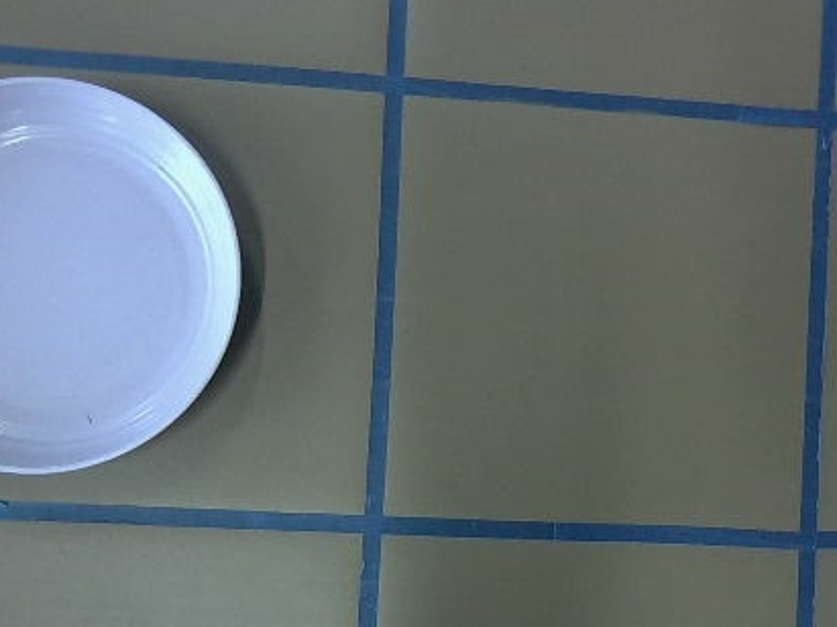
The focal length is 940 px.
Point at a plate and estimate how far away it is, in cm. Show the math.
Position in the image: (43, 263)
Opposite edges: (41, 78), (41, 471)
Apparent span = 471 - 78 = 393 px
Real span ≈ 19.7 cm
Depth = focal length · real span / apparent span = 940 · 19.7 / 393 = 47.1 cm
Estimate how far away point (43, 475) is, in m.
0.485
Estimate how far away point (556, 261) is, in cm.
51.4
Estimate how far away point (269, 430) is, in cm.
49.6
